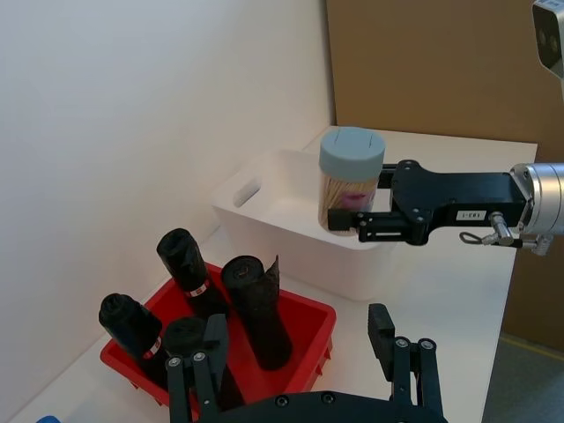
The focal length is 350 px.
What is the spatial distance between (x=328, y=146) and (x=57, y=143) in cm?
34.9

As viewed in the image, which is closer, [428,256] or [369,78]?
[428,256]

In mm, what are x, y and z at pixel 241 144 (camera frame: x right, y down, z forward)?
(-86, -127, 707)

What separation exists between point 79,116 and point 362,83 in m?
0.668

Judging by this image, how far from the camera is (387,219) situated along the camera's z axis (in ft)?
0.879

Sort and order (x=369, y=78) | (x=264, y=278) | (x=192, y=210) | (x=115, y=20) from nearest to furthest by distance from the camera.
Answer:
(x=264, y=278) < (x=115, y=20) < (x=192, y=210) < (x=369, y=78)

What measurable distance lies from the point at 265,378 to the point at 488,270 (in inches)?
13.83

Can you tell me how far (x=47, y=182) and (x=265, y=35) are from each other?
493 millimetres

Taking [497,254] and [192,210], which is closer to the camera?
[497,254]

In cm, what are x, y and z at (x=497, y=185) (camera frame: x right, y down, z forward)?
(17.2, -1.7, 27.7)

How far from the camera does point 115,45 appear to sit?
1.498ft

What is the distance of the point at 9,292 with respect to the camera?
41.0 cm

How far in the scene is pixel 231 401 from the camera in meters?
0.355

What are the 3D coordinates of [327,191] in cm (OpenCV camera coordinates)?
(3.5, -1.2, 28.0)

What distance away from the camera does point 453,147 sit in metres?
0.788

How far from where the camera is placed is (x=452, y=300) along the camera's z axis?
0.473 m

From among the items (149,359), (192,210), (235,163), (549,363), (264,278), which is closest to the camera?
(264,278)

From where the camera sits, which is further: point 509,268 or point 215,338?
point 509,268

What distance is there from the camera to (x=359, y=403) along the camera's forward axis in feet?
0.420

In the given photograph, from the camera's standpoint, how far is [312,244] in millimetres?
457

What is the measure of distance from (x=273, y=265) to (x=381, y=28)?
26.66 inches

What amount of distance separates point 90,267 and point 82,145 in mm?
171

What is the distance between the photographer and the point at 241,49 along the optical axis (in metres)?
0.654
